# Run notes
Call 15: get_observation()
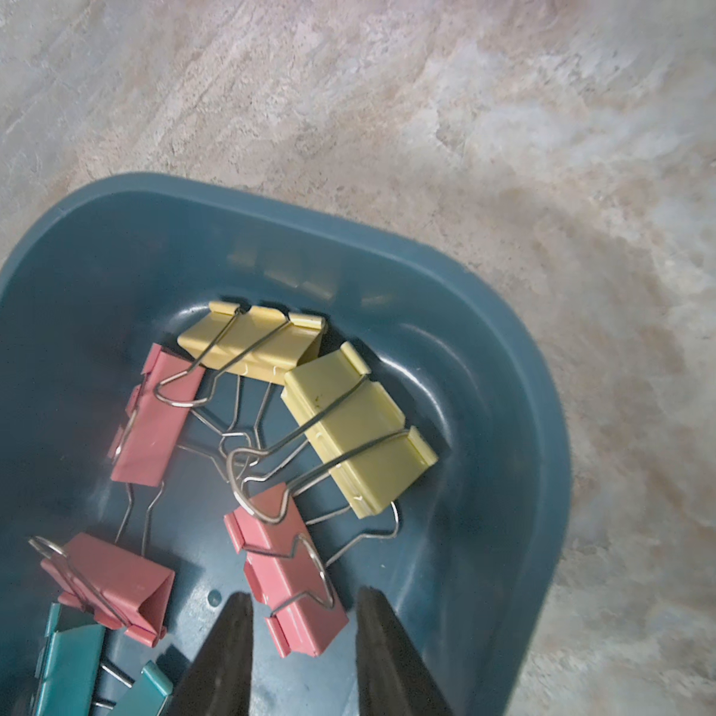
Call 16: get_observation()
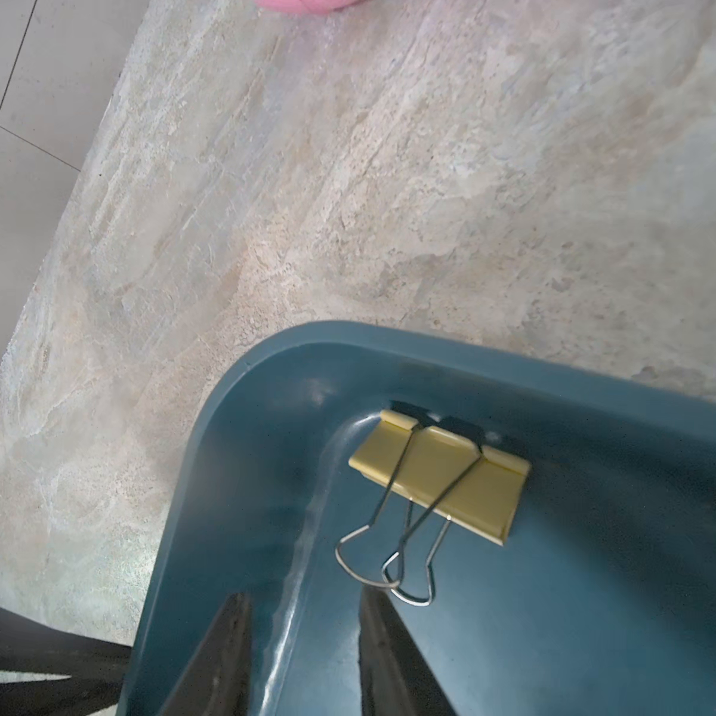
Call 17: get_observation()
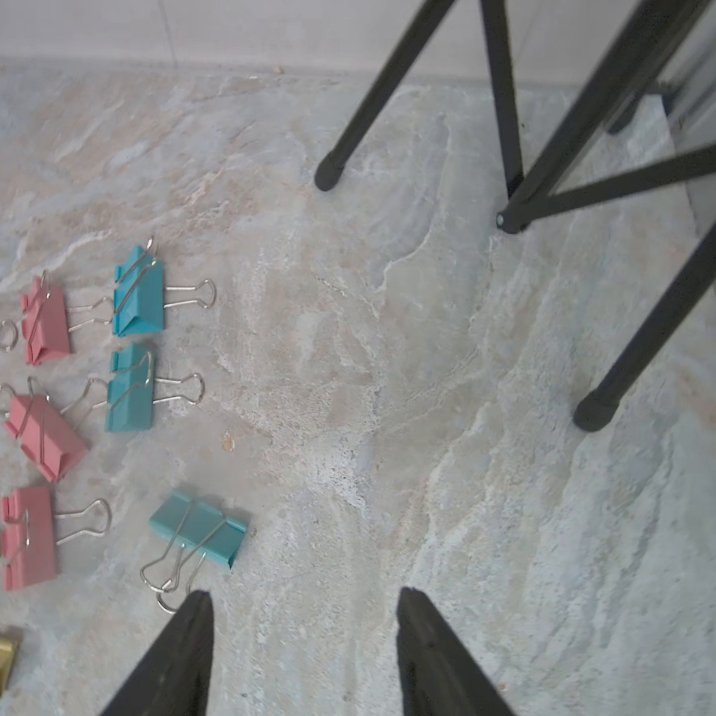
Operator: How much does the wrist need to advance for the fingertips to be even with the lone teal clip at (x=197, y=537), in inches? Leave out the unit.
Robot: 4.0
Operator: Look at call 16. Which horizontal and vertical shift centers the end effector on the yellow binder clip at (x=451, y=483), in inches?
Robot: right by 1.8; up by 0.2
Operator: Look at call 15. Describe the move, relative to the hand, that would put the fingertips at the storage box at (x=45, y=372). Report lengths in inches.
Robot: left by 3.6; up by 1.0; forward by 2.5
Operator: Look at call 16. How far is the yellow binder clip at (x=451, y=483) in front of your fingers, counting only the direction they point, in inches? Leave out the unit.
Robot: 1.4
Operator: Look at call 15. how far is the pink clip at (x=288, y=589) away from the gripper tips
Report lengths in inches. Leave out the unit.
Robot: 1.5
